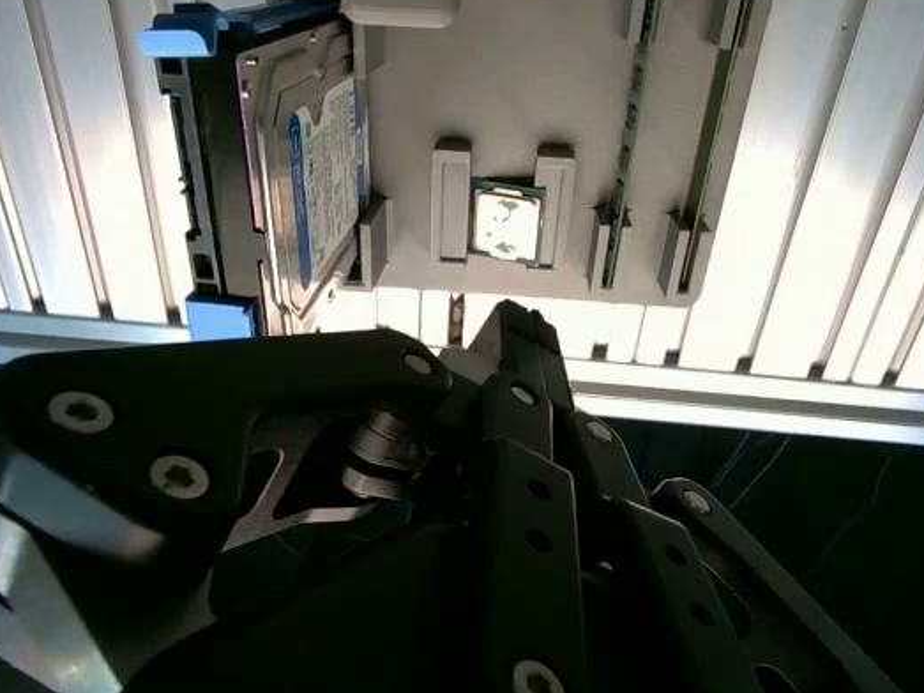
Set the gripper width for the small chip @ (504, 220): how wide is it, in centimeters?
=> Probably around 3.3 centimeters.
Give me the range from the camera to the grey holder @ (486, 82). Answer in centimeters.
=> Looks like 30.8 centimeters.
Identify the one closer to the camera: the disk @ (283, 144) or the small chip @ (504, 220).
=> The disk, it seems.
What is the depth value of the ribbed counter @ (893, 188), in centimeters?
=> 32.5 centimeters.
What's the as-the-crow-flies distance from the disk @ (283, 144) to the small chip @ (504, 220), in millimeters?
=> It's about 144 millimeters.
